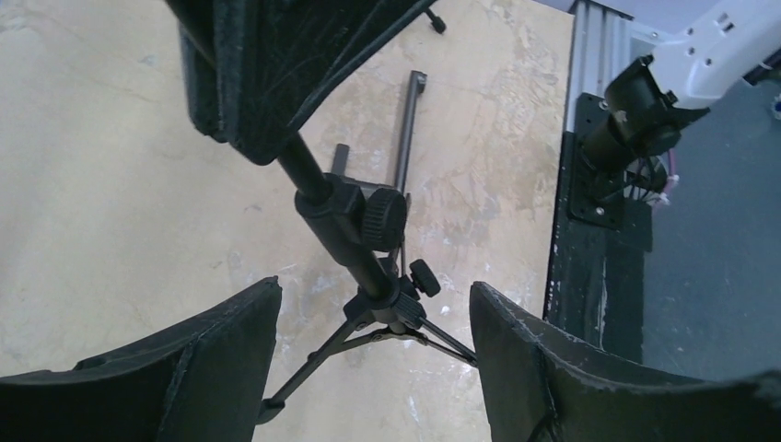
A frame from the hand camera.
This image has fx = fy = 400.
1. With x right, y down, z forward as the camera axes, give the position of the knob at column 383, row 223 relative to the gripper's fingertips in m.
(0.004, -0.025, -0.016)
